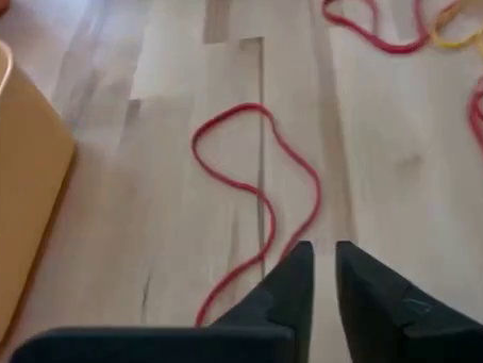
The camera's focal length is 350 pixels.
gripper line-up move for the yellow basket near [12, 145]: 0.134 metres left, 0.025 metres up
camera range to the yellow basket near [12, 145]: 0.150 metres
